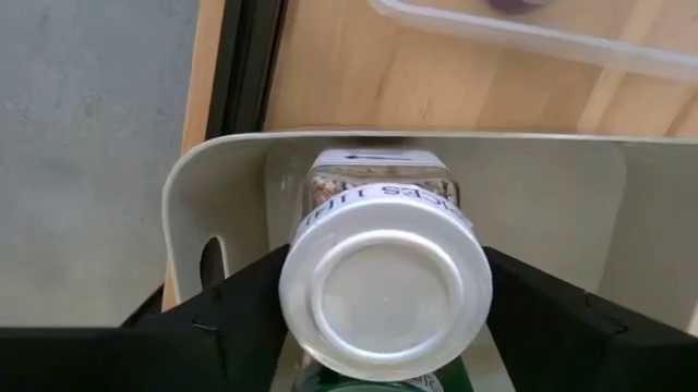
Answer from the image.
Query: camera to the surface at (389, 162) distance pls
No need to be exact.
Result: Roughly 0.10 meters.
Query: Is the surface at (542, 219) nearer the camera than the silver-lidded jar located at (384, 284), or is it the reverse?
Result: That's the silver-lidded jar located at (384, 284).
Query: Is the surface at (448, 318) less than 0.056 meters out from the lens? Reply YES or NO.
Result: NO
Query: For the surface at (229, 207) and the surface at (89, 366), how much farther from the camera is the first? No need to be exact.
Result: 0.10 meters behind.
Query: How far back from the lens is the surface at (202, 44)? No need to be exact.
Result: It's 0.15 meters away.
